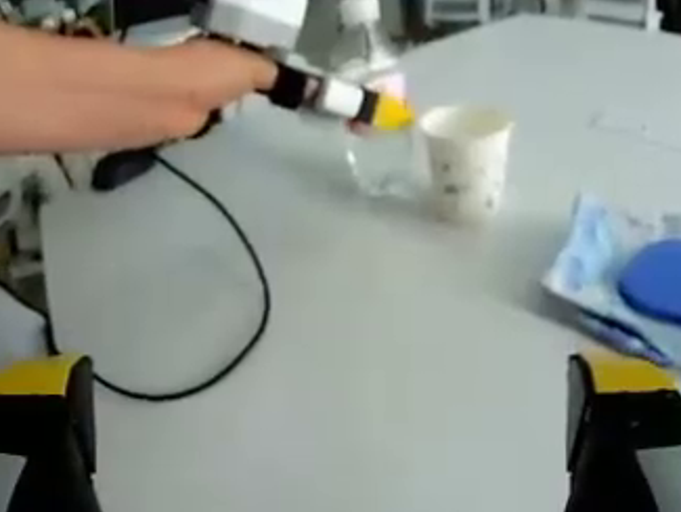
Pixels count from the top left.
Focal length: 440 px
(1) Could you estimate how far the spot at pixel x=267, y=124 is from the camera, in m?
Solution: 0.610
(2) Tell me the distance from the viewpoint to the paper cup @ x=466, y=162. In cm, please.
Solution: 30.5
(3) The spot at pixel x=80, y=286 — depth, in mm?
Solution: 363
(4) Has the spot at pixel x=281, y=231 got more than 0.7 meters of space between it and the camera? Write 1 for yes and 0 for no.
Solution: 0
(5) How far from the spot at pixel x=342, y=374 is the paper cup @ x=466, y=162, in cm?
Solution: 16.8
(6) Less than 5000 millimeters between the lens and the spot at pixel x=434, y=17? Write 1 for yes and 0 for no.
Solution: 1
